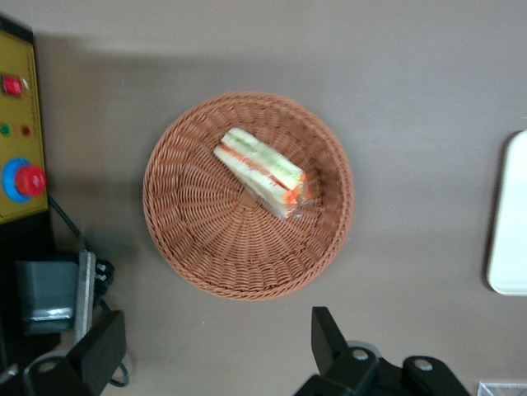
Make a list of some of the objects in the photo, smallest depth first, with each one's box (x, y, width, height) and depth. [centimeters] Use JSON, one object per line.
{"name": "wrapped sandwich", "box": [214, 128, 94, 90], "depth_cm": 37.0}
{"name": "yellow control box", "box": [0, 31, 48, 193], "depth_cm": 42.0}
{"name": "brown wicker basket", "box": [143, 92, 211, 208], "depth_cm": 48.9}
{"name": "white plastic tray", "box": [487, 130, 40, 165], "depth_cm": 52.0}

